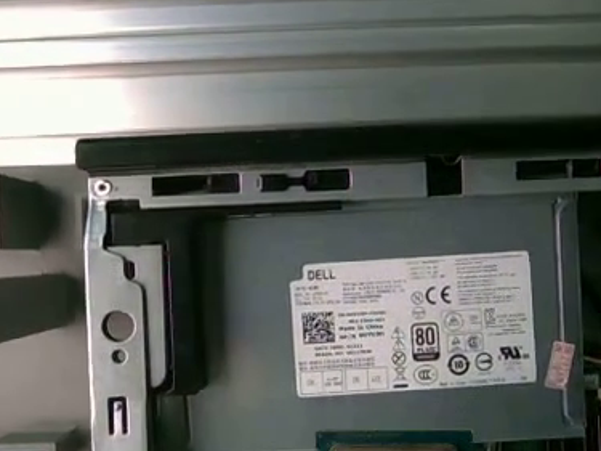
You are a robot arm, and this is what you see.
more remote of the point at 12,48 and the point at 125,143: the point at 12,48
depth to the point at 422,211: 20.2 cm
which farther the point at 401,76 or the point at 292,438: the point at 401,76
distance from camera to the point at 577,52: 35.7 cm
the point at 401,76 to the point at 577,52 dist: 10.3 cm
measured distance the point at 125,143 to the point at 422,211: 9.4 cm
distance camera to the point at 588,74: 35.6 cm
